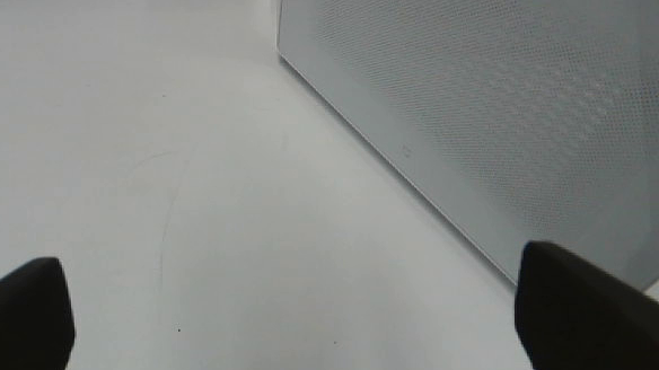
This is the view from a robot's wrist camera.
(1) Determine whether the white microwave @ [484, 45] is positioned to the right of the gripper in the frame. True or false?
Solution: True
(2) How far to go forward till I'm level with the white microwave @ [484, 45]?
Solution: 0.232 metres
